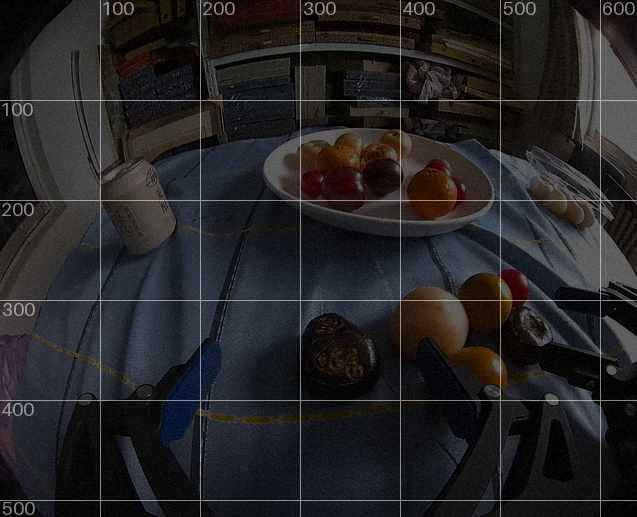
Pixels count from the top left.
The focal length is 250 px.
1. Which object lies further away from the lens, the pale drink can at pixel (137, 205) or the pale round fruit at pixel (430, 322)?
pale drink can
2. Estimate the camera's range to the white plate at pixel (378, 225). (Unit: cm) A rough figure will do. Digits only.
17
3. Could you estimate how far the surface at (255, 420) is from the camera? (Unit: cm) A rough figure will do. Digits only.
11
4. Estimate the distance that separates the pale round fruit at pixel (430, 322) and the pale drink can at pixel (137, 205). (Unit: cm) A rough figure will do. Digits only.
25
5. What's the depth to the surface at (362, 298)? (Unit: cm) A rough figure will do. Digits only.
16
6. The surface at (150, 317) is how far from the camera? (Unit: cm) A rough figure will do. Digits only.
15
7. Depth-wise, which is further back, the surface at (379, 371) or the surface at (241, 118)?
surface at (241, 118)
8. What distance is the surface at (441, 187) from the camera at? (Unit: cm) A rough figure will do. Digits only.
18
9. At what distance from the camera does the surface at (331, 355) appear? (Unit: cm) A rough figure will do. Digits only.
11
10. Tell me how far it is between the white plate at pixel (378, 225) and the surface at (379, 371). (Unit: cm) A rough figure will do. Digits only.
10
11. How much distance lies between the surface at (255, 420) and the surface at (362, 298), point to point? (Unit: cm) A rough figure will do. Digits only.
10
